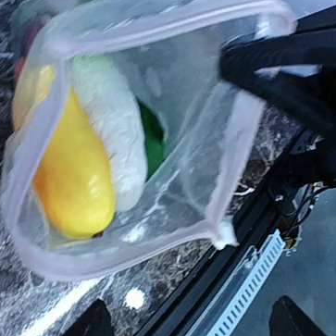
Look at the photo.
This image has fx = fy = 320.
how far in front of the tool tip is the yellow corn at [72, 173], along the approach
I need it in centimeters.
roughly 10 cm

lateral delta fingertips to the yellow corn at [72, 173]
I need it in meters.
0.07 m left

